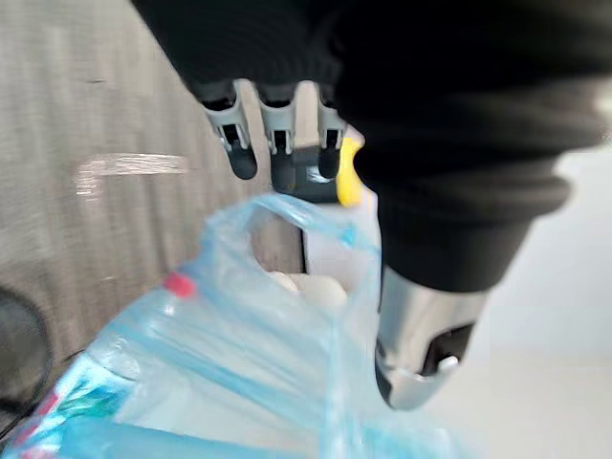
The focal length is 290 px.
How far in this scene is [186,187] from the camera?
1.014m

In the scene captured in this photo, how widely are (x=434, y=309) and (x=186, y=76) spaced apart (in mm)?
88

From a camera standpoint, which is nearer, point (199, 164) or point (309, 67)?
point (309, 67)

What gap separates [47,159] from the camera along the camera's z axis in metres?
0.625

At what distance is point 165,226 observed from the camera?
93.3 cm

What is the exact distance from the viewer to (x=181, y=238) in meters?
1.001

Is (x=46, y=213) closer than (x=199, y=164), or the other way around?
(x=46, y=213)

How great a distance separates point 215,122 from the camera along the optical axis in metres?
0.140

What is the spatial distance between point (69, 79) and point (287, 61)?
874 mm

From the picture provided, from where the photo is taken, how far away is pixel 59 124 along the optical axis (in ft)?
2.112

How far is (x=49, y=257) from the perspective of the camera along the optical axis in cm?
63.5

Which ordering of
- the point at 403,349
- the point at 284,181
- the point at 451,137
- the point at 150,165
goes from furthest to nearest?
the point at 150,165
the point at 284,181
the point at 403,349
the point at 451,137

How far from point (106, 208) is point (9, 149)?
224 mm

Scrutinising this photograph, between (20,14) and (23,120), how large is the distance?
0.210 m

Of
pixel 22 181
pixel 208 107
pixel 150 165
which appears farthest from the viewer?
pixel 150 165

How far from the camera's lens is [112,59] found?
744mm

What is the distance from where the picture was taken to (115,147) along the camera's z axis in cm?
76.8

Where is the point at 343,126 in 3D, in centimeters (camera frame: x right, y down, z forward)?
(1.4, -5.5, 14.2)

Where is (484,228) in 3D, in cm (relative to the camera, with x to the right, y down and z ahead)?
(3.0, -0.2, 5.2)

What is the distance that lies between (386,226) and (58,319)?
2.819ft

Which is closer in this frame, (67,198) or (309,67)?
(309,67)

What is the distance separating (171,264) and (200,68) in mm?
1006

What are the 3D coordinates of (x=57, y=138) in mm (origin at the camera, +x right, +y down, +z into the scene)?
(-576, -223, 643)
